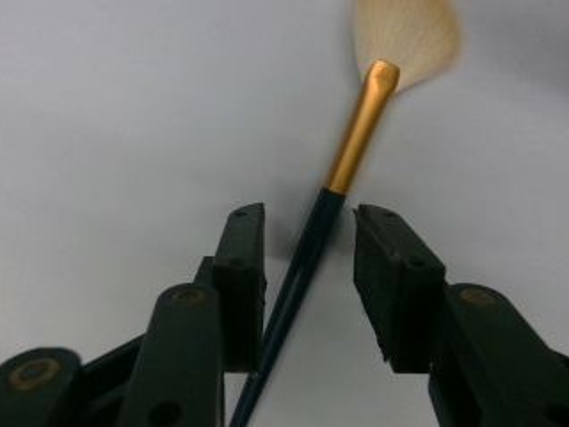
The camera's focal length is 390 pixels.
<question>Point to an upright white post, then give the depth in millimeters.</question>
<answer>Not in this picture</answer>
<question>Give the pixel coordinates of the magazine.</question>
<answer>Can't see any magazine</answer>
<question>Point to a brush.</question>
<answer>(320, 233)</answer>
